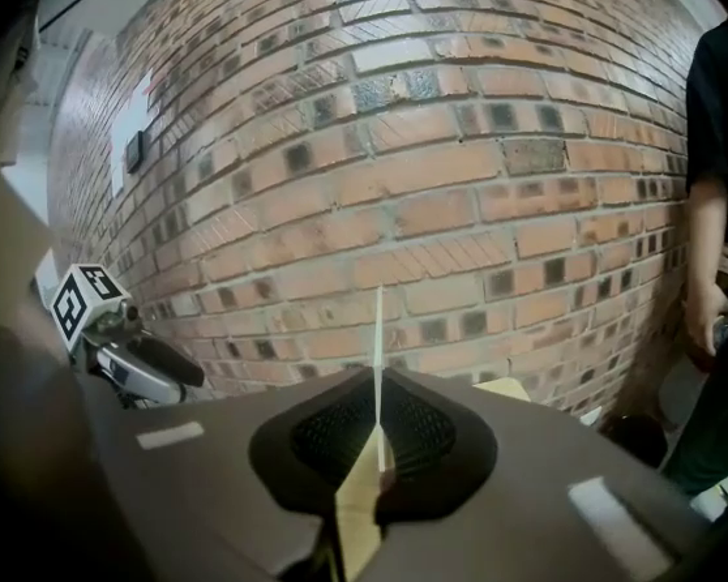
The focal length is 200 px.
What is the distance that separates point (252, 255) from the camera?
1.013ft

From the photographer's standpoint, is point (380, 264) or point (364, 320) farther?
point (364, 320)

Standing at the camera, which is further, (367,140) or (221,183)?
(221,183)

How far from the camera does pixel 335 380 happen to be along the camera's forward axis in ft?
0.313

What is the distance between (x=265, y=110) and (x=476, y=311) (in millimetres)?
457

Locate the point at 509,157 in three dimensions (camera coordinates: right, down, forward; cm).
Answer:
(19.6, -17.9, 19.1)

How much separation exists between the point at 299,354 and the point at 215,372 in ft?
1.020

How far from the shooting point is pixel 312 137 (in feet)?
0.745

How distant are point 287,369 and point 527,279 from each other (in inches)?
18.44

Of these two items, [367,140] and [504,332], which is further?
[504,332]

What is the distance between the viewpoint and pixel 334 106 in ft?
0.675

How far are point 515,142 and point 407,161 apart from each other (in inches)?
6.29

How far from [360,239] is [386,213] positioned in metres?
0.051

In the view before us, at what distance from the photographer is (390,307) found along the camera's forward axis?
29.9cm

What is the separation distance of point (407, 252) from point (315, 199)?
0.152 m

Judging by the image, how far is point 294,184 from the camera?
0.256m

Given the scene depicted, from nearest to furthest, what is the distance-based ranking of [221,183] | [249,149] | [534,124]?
[534,124], [249,149], [221,183]

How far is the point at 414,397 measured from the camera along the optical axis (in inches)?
3.07

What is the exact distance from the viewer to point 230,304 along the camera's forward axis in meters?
0.357

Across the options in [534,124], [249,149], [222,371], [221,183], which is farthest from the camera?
[222,371]

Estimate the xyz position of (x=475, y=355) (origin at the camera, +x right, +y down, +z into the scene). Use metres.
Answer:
(0.191, 0.116, 0.307)

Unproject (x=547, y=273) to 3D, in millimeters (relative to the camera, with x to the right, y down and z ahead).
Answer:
(286, -22, 236)

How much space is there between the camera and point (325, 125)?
0.717ft
